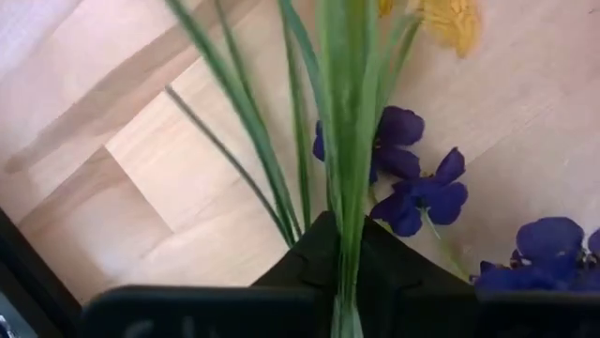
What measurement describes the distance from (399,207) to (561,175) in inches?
2.33

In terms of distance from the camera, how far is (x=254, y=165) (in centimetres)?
11.9

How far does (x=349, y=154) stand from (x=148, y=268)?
0.098 m

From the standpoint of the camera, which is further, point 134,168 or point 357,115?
point 134,168

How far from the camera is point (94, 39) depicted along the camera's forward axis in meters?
0.120

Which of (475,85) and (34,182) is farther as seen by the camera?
(34,182)

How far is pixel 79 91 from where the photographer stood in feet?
0.402

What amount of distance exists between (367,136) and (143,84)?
90 mm

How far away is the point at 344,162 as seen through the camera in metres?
0.096

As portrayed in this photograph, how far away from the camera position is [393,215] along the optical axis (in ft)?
0.372

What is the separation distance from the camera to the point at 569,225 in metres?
0.110

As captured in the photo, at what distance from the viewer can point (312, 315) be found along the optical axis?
0.036m

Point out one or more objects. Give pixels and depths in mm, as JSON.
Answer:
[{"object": "stems", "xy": [342, 141], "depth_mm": 97}]

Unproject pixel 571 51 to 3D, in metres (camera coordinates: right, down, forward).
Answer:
(0.093, -0.042, 0.104)

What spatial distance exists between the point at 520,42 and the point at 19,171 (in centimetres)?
20.5

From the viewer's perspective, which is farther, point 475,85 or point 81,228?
point 81,228

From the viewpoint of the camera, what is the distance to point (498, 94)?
108mm

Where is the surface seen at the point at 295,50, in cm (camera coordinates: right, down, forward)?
(-0.3, -4.5, 11.3)
